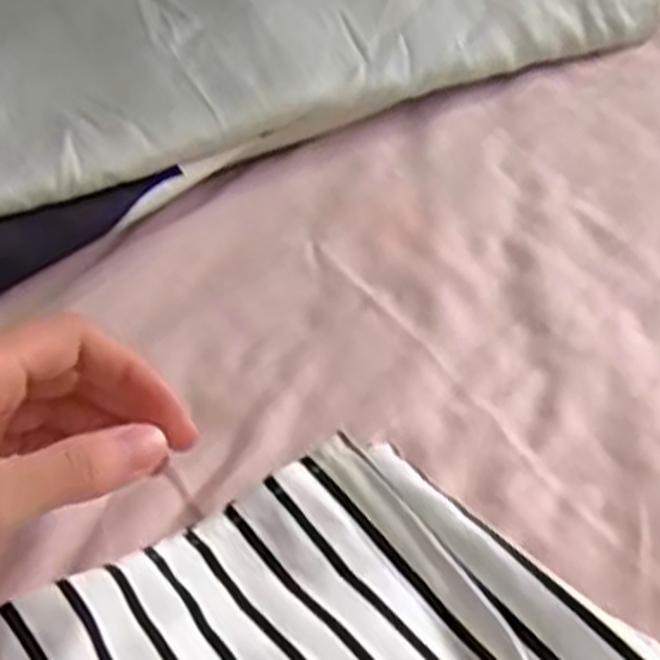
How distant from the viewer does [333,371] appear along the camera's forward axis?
0.47m

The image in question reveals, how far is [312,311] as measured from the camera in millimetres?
496

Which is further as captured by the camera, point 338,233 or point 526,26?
point 526,26

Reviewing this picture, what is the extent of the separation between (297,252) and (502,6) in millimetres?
218

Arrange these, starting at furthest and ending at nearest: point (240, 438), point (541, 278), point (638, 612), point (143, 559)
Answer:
point (541, 278)
point (240, 438)
point (638, 612)
point (143, 559)

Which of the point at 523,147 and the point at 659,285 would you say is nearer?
the point at 659,285

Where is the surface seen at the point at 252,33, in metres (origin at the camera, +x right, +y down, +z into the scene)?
(-0.042, -0.158, 0.558)

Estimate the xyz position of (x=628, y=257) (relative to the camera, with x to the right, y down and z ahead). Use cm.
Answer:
(14.4, -3.5, 53.5)

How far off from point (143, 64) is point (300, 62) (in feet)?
0.27

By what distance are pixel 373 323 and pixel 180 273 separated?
0.10 m

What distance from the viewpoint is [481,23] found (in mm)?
616

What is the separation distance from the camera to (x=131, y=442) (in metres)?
0.33

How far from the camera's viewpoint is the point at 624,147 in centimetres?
60.3

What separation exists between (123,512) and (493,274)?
21.9cm

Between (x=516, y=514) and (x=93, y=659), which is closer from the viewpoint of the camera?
(x=93, y=659)

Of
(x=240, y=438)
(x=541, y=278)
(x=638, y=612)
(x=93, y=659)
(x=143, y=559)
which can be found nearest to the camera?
(x=93, y=659)

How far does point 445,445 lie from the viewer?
445mm

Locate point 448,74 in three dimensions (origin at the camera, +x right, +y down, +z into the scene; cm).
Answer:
(6.5, -14.3, 60.1)

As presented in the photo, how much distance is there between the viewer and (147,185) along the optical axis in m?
0.52

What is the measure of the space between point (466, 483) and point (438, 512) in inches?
1.66

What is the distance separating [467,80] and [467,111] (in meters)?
0.02

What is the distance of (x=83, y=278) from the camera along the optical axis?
0.51 m

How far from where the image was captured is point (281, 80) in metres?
0.54
